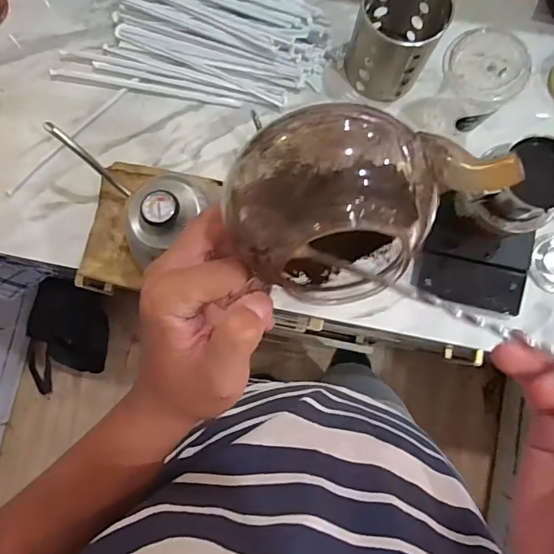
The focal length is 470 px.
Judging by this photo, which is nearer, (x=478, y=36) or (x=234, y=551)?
(x=234, y=551)

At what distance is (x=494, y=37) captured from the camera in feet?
1.637

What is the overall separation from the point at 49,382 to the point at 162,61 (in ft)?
3.379

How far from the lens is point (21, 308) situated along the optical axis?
1.286 meters

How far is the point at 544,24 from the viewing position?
63.8cm

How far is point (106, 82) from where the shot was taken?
620 mm

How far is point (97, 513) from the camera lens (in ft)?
0.928

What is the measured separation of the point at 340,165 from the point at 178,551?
215 mm

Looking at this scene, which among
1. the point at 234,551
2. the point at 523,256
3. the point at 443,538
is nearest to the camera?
the point at 234,551

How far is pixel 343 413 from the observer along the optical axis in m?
0.374

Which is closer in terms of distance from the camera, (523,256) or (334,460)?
(334,460)

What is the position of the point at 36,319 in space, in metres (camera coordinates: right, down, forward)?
(-0.676, 0.119, 1.326)

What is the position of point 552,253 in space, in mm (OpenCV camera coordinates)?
(354, -31, 606)

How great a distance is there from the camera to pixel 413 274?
58.9 cm

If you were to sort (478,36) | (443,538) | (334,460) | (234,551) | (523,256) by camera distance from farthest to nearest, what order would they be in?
(523,256)
(478,36)
(334,460)
(443,538)
(234,551)

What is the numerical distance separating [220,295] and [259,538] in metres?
0.127

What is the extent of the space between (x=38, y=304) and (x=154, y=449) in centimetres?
118.7

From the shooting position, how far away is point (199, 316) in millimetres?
265

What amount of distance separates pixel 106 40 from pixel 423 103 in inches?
16.89

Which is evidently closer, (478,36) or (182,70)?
(478,36)

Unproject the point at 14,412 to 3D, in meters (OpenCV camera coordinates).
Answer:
(-0.759, 0.390, 1.371)

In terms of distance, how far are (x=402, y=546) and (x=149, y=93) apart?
0.583m

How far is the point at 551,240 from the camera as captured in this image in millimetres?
608
